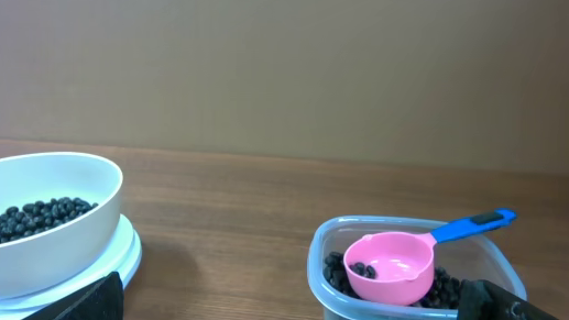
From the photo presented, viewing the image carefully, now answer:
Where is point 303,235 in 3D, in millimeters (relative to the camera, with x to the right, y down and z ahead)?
(23, 91, 427)

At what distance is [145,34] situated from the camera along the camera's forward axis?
585 millimetres

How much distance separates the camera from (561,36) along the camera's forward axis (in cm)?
51.8

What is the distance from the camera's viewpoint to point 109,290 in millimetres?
89

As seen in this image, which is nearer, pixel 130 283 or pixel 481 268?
pixel 481 268

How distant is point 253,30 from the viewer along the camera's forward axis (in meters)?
0.564

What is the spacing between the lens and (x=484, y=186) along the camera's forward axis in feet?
1.820

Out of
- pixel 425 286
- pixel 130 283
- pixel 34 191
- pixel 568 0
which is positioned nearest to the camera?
pixel 425 286

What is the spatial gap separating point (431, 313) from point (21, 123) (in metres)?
0.753

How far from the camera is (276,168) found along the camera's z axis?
0.593 meters

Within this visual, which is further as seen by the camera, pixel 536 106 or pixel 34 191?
pixel 536 106

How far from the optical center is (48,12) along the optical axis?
1.929 ft

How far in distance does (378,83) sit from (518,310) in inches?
21.10

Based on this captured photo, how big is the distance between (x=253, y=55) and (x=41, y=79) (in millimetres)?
381

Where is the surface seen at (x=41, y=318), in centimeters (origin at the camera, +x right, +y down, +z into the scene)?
(-4.7, 3.0, 6.9)

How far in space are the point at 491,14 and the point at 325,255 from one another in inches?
17.88

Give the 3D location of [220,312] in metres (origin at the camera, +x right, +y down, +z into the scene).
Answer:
(-0.057, 0.137, 0.320)

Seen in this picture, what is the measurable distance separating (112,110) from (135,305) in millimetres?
422

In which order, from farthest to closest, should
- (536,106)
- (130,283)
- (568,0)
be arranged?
(536,106) > (568,0) > (130,283)

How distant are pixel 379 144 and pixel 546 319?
56.4 cm

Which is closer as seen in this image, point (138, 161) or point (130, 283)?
point (130, 283)

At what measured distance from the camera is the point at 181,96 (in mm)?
620

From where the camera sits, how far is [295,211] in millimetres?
475
